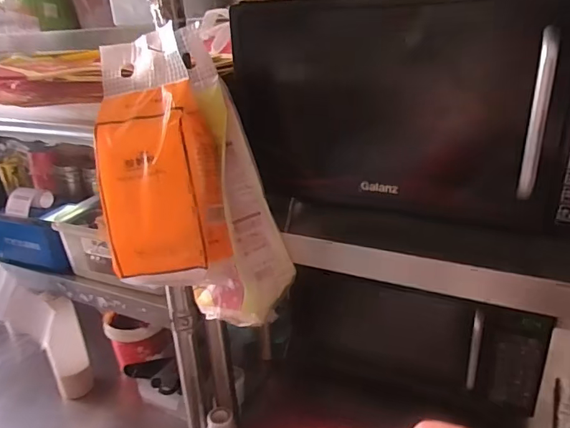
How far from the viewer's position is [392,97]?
2.147 feet

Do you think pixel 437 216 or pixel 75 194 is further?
pixel 75 194

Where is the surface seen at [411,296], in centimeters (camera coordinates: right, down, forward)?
(24.7, 16.0, 93.0)

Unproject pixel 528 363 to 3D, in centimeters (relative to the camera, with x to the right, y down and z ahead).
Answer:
(40.1, 24.6, 79.0)

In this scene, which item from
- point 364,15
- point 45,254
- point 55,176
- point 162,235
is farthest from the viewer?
point 55,176

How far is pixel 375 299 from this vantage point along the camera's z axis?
0.957 m

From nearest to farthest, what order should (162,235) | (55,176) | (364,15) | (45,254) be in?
(162,235) → (364,15) → (45,254) → (55,176)

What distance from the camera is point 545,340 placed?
77.6 cm

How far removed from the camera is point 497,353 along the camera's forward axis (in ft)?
2.612

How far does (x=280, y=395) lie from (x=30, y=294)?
1.714ft

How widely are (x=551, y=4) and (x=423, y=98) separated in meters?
0.184

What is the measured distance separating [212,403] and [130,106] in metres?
0.501

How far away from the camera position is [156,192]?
516 millimetres

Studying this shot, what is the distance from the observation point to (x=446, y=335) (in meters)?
0.891

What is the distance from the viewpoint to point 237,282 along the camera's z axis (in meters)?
0.570

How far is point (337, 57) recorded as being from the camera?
62.1cm

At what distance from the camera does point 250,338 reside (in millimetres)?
971

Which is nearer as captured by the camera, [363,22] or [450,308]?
[363,22]

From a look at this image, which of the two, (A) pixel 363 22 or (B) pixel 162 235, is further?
(A) pixel 363 22

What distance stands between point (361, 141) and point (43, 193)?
1.900 ft

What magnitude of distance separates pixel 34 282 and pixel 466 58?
29.95 inches

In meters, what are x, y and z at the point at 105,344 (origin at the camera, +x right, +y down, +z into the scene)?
(-0.370, 0.269, 0.959)

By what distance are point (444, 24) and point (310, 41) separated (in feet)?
0.597
